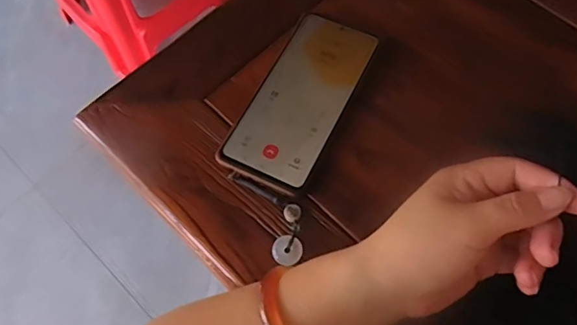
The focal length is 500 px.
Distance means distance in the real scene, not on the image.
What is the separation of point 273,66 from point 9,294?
39.60 inches

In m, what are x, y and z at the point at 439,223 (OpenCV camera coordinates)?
(0.080, 0.032, 0.262)

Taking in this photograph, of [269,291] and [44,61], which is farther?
[44,61]

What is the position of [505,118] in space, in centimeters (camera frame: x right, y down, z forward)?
(17.6, -3.6, 39.6)

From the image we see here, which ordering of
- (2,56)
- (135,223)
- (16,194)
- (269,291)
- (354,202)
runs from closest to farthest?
1. (269,291)
2. (354,202)
3. (135,223)
4. (16,194)
5. (2,56)

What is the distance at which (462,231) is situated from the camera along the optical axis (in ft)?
0.832

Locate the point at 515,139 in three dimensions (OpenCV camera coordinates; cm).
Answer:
(18.3, -1.8, 39.4)

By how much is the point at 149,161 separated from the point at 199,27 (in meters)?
0.131

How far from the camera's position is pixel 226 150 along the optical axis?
385 mm

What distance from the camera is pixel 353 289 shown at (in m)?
0.278

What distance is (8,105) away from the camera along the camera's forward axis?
135.0 centimetres

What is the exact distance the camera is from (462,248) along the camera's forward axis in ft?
0.835

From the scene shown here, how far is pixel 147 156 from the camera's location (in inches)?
15.63

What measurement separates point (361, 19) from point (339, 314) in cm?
26.5

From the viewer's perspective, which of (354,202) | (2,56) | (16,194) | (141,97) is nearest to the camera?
(354,202)

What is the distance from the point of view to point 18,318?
1119mm

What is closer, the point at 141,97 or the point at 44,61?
the point at 141,97

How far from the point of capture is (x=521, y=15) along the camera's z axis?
42.1cm

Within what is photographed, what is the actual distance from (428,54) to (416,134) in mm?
75

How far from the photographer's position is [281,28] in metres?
0.436

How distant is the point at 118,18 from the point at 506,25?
3.156ft

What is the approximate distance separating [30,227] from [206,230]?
3.208 feet

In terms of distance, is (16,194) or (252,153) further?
(16,194)
